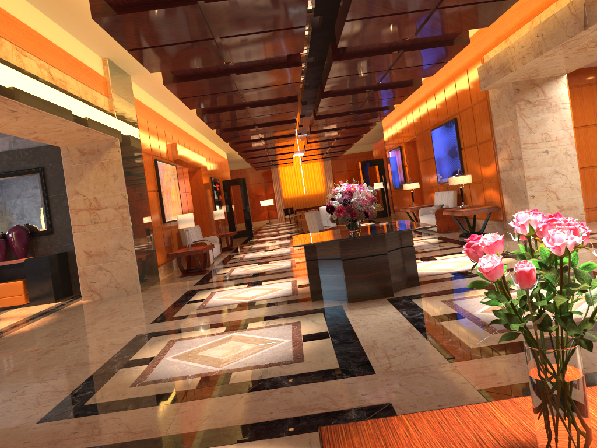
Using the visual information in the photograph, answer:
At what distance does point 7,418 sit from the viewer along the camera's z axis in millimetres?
3618

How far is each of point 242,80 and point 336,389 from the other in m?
6.10

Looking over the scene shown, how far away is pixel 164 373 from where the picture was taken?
4.15m

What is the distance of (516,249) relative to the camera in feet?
26.4

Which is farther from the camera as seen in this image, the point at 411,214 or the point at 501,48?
the point at 411,214

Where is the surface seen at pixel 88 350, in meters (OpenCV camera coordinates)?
(-2.15, 1.51, 5.30)

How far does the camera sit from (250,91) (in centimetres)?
925

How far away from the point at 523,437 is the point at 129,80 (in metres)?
10.2

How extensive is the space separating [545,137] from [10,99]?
8.09 m

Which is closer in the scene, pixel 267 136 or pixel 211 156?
pixel 267 136

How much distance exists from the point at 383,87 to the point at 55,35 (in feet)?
21.0

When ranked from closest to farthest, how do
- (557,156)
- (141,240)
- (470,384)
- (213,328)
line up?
(470,384) < (213,328) < (557,156) < (141,240)

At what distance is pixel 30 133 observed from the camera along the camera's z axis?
7.51 metres

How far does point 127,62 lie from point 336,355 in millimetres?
7522

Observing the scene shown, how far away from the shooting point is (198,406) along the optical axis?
132 inches

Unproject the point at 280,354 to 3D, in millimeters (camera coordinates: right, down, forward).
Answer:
(-150, 1237, 4218)

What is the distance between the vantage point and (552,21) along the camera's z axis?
675cm

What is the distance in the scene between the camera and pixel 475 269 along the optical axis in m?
6.79

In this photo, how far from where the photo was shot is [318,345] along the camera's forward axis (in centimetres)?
433

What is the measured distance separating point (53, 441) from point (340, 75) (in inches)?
287

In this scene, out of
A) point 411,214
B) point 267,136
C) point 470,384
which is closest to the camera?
point 470,384

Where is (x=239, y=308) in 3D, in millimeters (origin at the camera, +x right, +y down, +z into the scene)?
(-737, 1307, 6436)

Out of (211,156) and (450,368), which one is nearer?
(450,368)
